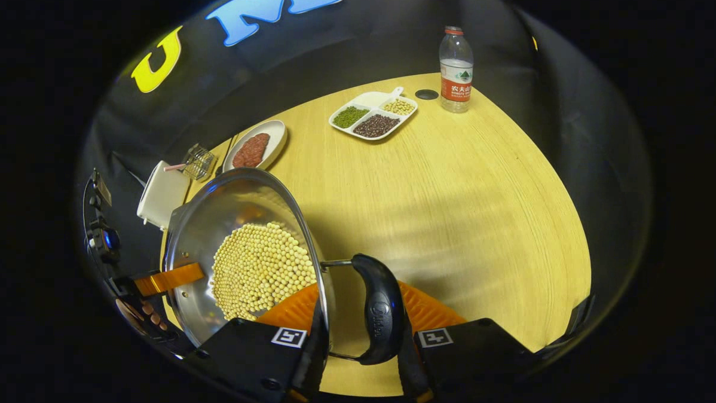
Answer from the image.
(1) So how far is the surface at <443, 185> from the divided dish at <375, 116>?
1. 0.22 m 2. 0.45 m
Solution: 1
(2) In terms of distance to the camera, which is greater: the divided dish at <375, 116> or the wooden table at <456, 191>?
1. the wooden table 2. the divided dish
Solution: 2
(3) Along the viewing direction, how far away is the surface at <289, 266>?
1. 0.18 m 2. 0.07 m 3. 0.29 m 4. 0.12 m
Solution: 1
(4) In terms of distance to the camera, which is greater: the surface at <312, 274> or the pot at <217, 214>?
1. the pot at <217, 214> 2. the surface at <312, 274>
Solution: 1
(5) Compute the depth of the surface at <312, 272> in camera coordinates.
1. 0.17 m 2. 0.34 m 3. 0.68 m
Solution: 1
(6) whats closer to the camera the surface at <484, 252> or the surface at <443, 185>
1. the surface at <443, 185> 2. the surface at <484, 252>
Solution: 2
